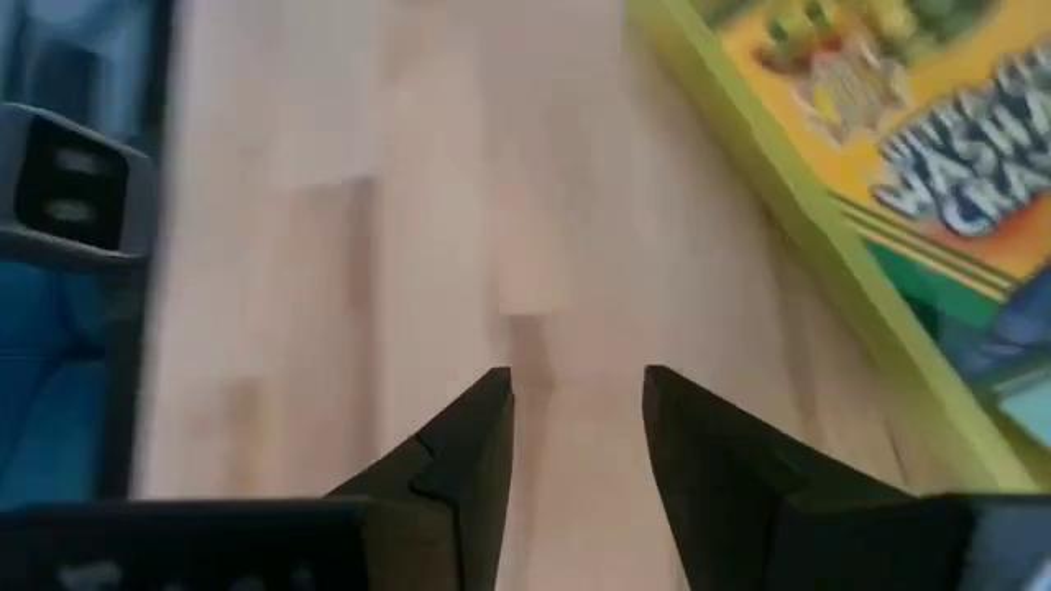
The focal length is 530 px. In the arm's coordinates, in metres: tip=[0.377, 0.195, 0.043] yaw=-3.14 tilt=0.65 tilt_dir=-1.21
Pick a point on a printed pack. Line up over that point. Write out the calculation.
Printed pack: at (920, 133)
Where the gripper would land: (615, 400)
Gap right in the picture ~ 0.088 m
Gap up in the picture ~ 0.073 m
Picture right, in the arm's axes = (cos(yaw), sin(yaw)) = (cos(-3.14), sin(-3.14)) = (-1.000, -0.002)
Picture up, in the arm's axes = (-sin(yaw), cos(yaw)) = (0.002, -1.000)
Move = gap right * picture right + gap up * picture up = 0.088 * (-1.000, -0.002) + 0.073 * (0.002, -1.000) = (-0.088, -0.073) m
New position = tip + move = (0.377, 0.195) + (-0.088, -0.073) = (0.289, 0.122) m
Length of the move = sqrt((-0.088)**2 + (-0.073)**2) = 0.114 m
Already lined up (within 0.02 m)? 0.114 >= 0.02, so no
